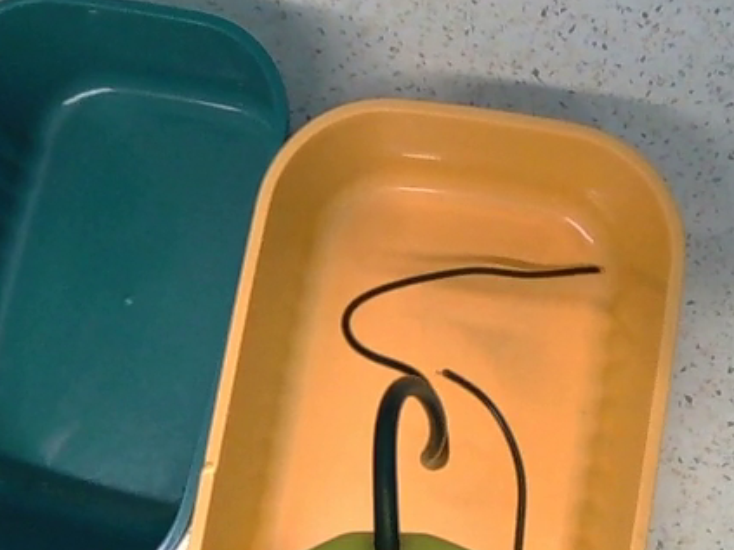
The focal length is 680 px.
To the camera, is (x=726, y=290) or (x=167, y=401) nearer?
(x=726, y=290)

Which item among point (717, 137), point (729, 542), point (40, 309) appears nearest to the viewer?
point (729, 542)

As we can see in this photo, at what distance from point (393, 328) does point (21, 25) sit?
0.709 ft

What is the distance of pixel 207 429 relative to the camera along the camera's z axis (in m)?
0.26

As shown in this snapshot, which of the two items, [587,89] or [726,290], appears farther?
[587,89]

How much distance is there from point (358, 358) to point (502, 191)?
0.10m

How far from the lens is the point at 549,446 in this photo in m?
0.30

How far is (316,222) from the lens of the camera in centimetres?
32.2

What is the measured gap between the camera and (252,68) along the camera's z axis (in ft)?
0.96

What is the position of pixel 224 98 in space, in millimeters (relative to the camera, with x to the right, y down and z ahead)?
(-70, -87, 343)

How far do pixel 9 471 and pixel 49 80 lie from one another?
19.5 cm

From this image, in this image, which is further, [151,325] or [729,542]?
[151,325]

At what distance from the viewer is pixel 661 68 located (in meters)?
0.33

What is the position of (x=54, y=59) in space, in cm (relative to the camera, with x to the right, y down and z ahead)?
(-15.1, -10.4, 33.7)

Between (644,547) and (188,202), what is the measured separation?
0.26 m

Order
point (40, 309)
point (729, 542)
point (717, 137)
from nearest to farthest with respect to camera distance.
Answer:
1. point (729, 542)
2. point (717, 137)
3. point (40, 309)

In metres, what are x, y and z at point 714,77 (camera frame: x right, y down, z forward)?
(0.164, -0.093, 0.321)

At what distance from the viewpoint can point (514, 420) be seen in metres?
0.30

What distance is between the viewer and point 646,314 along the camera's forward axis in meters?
0.26

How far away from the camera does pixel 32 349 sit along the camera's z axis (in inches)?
13.53

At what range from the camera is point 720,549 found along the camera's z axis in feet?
0.93

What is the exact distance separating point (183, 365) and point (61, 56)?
0.16 meters

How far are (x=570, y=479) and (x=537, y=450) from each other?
0.02 meters
